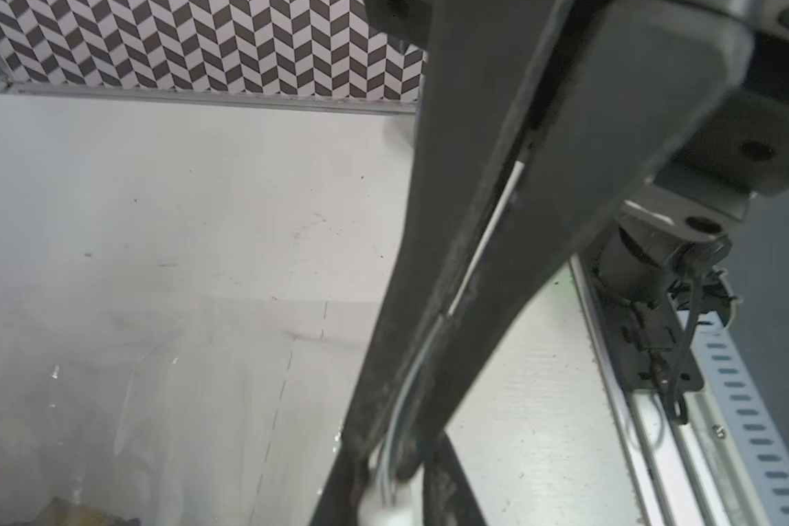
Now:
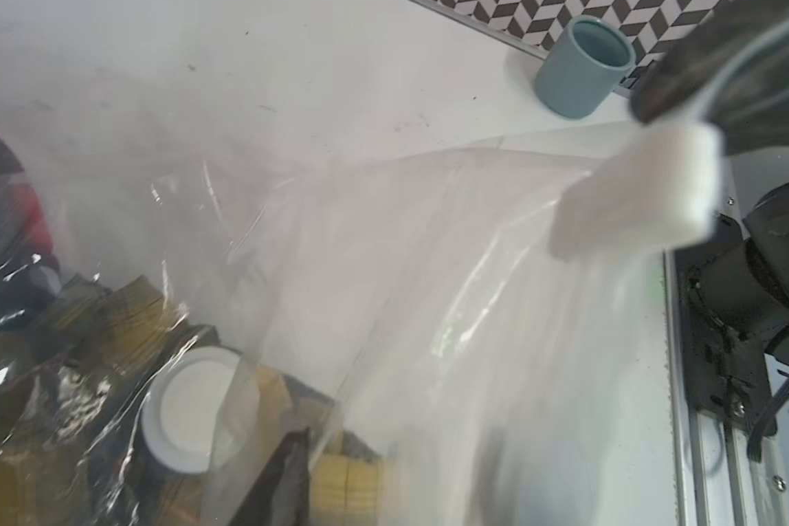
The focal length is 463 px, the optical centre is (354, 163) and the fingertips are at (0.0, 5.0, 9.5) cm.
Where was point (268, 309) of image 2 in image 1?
[177, 480]
